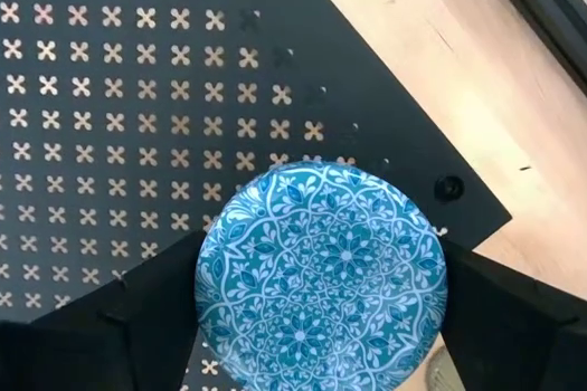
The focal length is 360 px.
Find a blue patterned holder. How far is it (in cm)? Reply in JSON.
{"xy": [321, 273], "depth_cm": 8.4}
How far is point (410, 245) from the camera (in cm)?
8.3
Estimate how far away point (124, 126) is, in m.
0.124
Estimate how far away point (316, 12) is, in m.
0.117
